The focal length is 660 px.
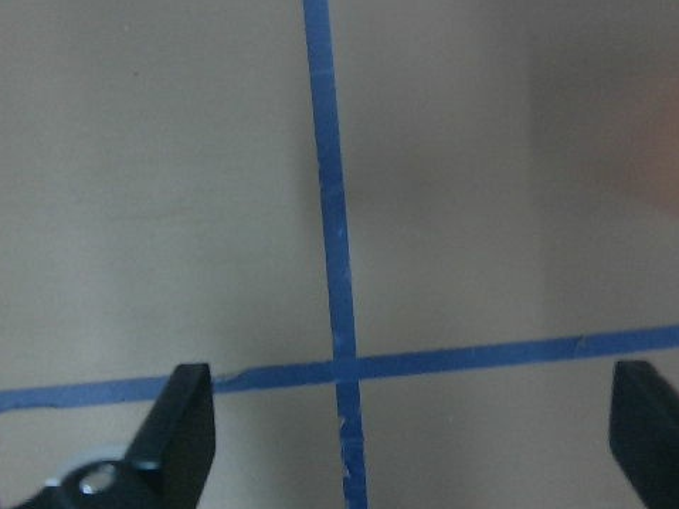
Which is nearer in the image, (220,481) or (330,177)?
(330,177)

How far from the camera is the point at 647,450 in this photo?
0.126 m

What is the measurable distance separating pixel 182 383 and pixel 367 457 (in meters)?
0.168

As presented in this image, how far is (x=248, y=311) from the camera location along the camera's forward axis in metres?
0.278

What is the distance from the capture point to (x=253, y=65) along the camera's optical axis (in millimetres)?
261

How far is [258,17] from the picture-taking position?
0.257 metres

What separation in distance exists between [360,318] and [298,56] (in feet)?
0.360

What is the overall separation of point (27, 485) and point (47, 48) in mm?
182

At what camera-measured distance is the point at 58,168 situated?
0.267 m

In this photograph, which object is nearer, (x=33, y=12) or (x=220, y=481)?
(x=33, y=12)

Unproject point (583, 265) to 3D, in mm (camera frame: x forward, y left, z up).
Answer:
(275, -102, -5)

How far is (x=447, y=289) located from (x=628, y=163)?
91mm

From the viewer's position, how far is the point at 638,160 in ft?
0.880

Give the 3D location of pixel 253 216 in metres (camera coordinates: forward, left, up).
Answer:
(0.271, 0.035, 0.016)

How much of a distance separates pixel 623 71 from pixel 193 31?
173 millimetres

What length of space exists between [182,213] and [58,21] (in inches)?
3.45

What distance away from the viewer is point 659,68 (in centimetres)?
26.2

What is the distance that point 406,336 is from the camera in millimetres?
280

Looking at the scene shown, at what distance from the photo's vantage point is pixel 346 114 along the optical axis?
26.4cm

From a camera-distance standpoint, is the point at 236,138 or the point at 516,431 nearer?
the point at 236,138

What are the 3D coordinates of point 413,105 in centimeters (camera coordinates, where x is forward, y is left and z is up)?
(26.3, -3.0, 6.0)
